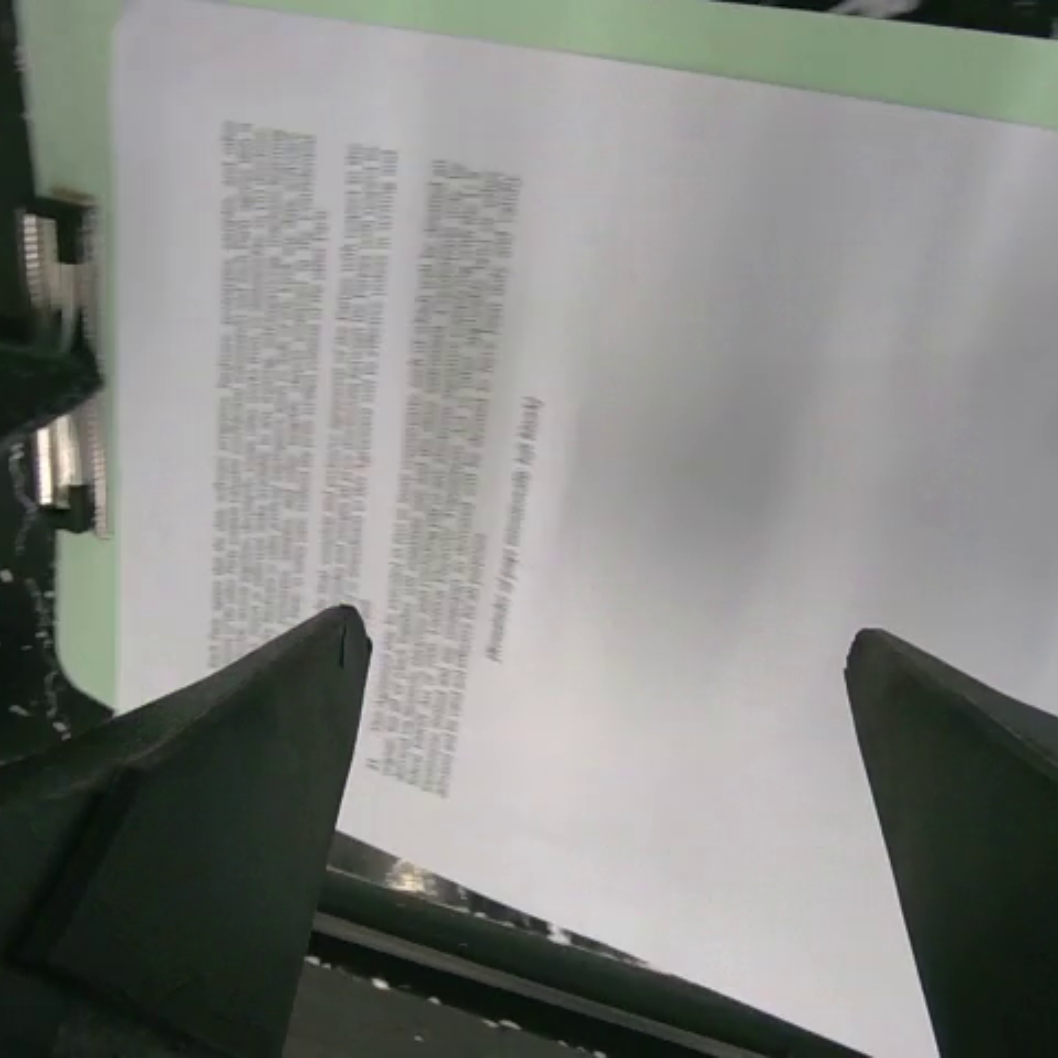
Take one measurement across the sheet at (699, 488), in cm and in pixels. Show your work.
True size ≈ 25.7 cm
Edge pixels: (627, 949), (762, 86)
Size in pixels = √((762 − 627)² + (949 − 86)²) = 873 px
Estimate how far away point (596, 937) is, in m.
0.287
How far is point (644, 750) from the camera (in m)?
0.261
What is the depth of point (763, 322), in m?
0.214
